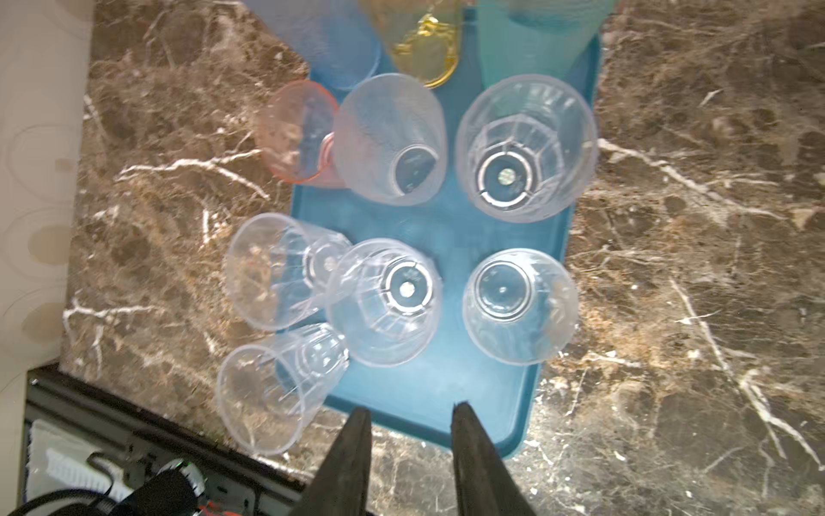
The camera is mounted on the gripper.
(1) Can you tell if your hand is to the left of the frosted blue tumbler near (x=325, y=29)? Return JSON.
Solution: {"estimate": false}
(2) Hey, in this wrist-cam shot, is the frosted blue tumbler near (x=325, y=29) down or up from the tray near (x=410, y=394)? Return JSON.
Solution: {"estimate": "up"}
